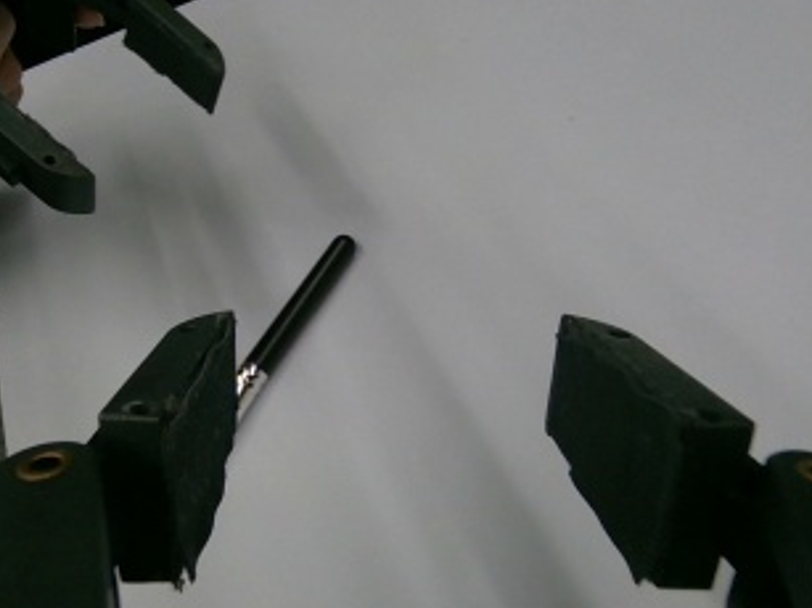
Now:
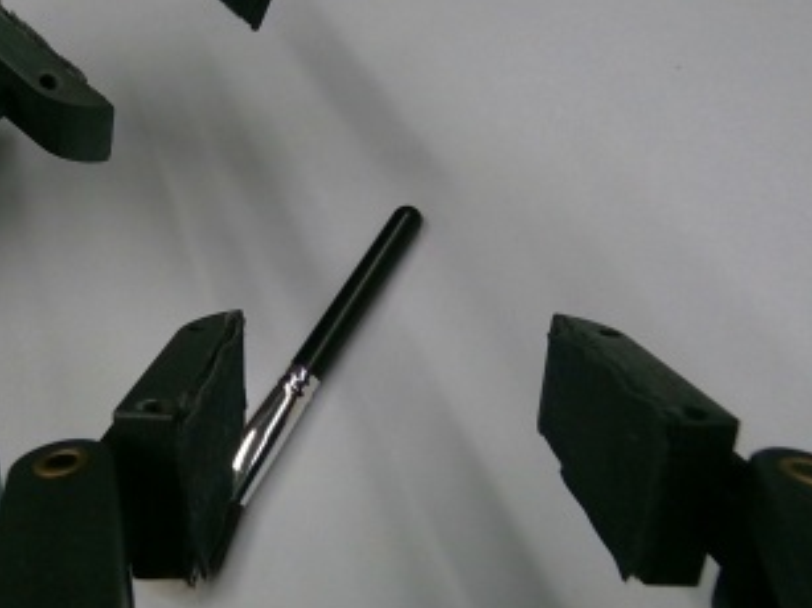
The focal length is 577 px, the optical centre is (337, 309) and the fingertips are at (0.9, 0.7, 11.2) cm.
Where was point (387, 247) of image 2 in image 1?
[326, 268]
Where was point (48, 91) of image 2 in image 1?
[49, 166]
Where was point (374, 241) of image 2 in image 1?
[315, 264]
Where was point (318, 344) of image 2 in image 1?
[266, 346]
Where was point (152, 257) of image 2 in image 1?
[138, 287]
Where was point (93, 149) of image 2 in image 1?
[82, 205]
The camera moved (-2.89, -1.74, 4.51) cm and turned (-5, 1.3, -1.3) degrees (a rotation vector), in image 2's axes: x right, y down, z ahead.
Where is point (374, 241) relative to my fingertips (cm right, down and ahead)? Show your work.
In image 1: (315, 264)
Lens distortion: small
With the camera's turn undone = (315, 264) rotated by (5, -1.3, 1.3) degrees = (303, 212)
Parallax in x = 303 − 374 = -71 px
Pixels from centre = 303 − 337 = -34 px
Depth = (focal length × move right − pixels from centre × move ahead) / parallax = (577 × (-2.89) − (-34) × 4.51) / (-71) = (-1667.53 − (-153.34)) / (-71) = -1514.19 / (-71) = 21.3 cm
Right of the camera = (x − centre x) × depth / focal length = (374 − 337) × 21.3 / 577 = 1.4 cm
Down from the camera = (y − centre y) × depth / focal length = (241 − 309) × 21.3 / 577 = -2.5 cm
Offset = (right, down, depth) − fingertips = (1.4, -2.5, 21.3) − (0.9, 0.7, 11.2) = (0.5, -3.2, 10.1) cm
Between the fingers? no
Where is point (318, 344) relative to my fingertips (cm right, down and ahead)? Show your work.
In image 1: (266, 346)
Lens distortion: small
With the camera's turn undone = (266, 346) rotated by (5, -1.3, 1.3) degrees = (253, 294)
Parallax in x = 253 − 318 = -65 px
Pixels from centre = 253 − 337 = -84 px
Depth = (focal length × move right − pixels from centre × move ahead) / parallax = (577 × (-2.89) − (-84) × 4.51) / (-65) = (-1667.53 − (-378.84)) / (-65) = -1288.69 / (-65) = 19.8 cm
Right of the camera = (x − centre x) × depth / focal length = (318 − 337) × 19.8 / 577 = -0.7 cm
Down from the camera = (y − centre y) × depth / focal length = (344 − 309) × 19.8 / 577 = 1.2 cm
Offset = (right, down, depth) − fingertips = (-0.7, 1.2, 19.8) − (0.9, 0.7, 11.2) = (-1.6, 0.5, 8.6) cm
Between the fingers? no
